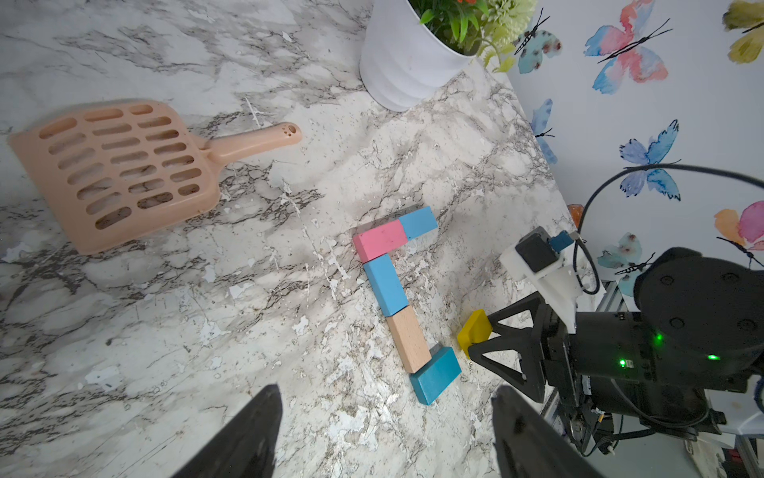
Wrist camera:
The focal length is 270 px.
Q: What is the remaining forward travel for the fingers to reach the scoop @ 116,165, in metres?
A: ~0.126 metres
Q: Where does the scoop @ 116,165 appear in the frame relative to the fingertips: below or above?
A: Above
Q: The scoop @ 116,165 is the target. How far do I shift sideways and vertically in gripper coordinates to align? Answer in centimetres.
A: Left by 18.6 centimetres and up by 5.0 centimetres
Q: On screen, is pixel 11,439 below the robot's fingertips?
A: Yes
